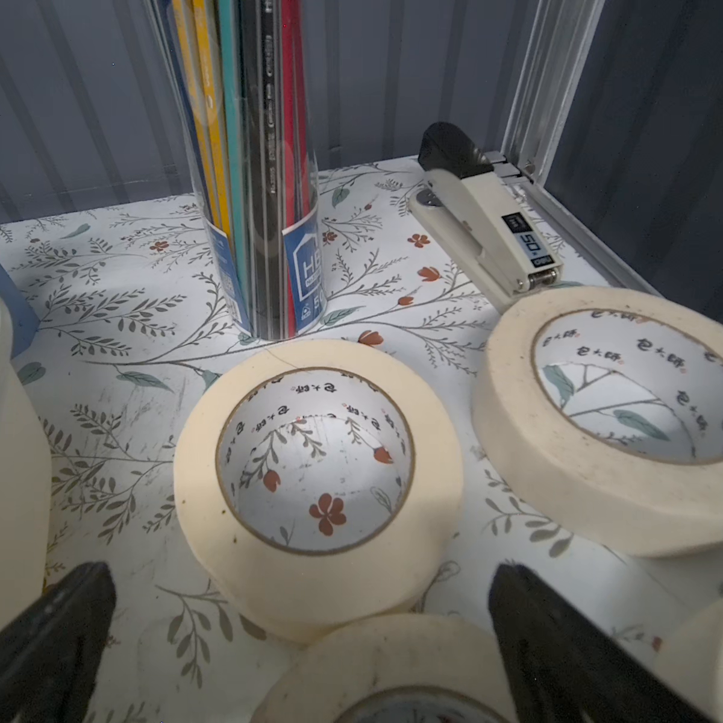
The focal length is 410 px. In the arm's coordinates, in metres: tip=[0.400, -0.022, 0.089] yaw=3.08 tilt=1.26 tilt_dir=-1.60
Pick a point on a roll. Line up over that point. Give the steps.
Roll: at (320, 463)
Spot straight below the gripper: (319, 637)
Offset right in the image ≈ -0.001 m
Offset up in the image ≈ 0.078 m
Image right, in the arm's axes = (cos(yaw), sin(yaw)) = (cos(3.08), sin(3.08)) = (-0.998, 0.062)
Image up, in the arm's axes = (-sin(yaw), cos(yaw)) = (-0.062, -0.998)
Move = offset right · image right + offset up · image up = -0.001 · (-0.998, 0.062) + 0.078 · (-0.062, -0.998) = (-0.004, -0.078) m
Target = tip + move = (0.400, -0.022) + (-0.004, -0.078) = (0.396, -0.100) m
Distance to move = √((-0.004)² + (-0.078)²) = 0.078 m
Lined up before the move (within 0.02 m)? 0.078 ≥ 0.02, so no
